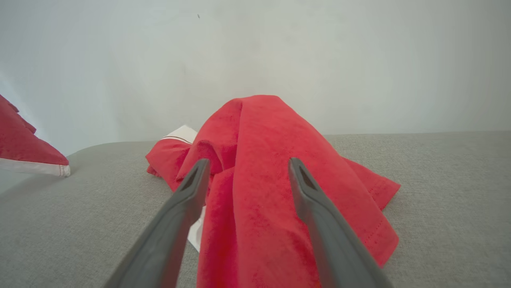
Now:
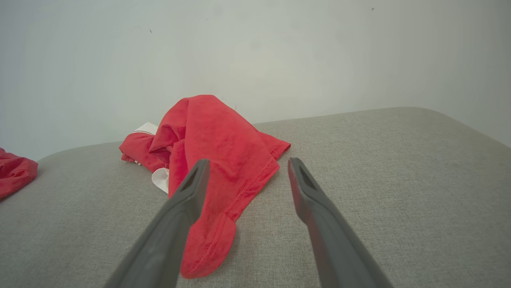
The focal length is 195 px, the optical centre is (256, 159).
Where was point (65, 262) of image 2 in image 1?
out of view
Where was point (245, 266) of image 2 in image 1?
out of view
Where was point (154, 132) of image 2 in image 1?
[191, 140]
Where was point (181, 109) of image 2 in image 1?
[229, 116]
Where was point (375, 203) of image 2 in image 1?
out of view
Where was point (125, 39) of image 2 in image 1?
[170, 27]
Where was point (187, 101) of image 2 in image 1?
[239, 104]
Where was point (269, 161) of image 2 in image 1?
[380, 225]
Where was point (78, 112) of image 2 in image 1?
[119, 105]
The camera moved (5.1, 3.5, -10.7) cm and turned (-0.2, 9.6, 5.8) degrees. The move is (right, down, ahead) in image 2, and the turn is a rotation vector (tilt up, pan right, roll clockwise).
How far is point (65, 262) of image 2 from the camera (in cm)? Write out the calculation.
Match in image 1: out of view, so can't triangulate
Estimated depth ≈ 20.8 cm
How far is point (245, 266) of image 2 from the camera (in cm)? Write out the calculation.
Match in image 1: out of view, so can't triangulate
Estimated depth ≈ 17.8 cm
